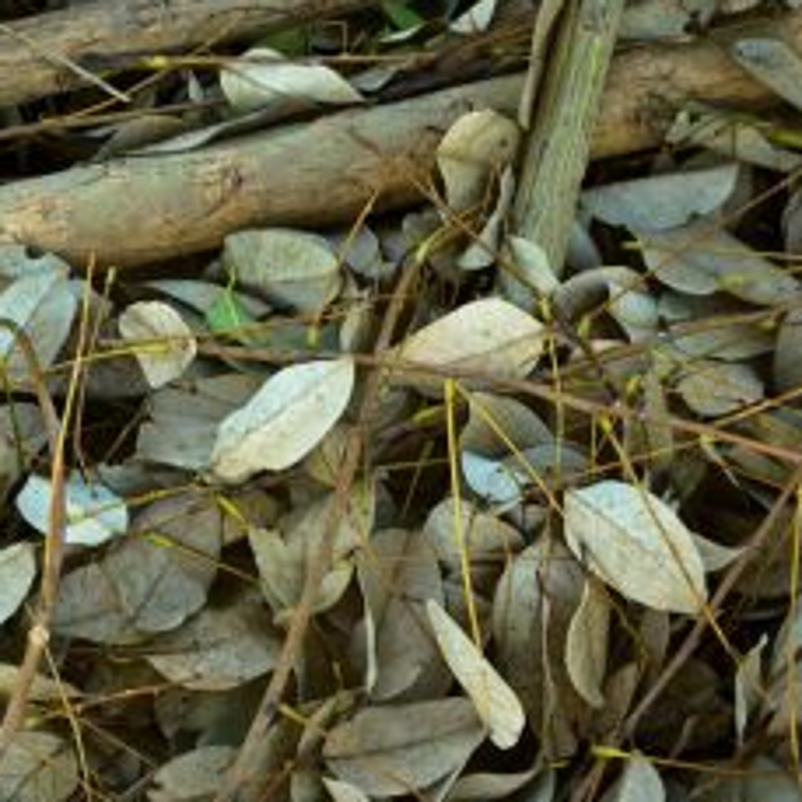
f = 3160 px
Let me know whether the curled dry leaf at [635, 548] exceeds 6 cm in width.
no
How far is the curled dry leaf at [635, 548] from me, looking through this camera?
122.9 cm, roughly.
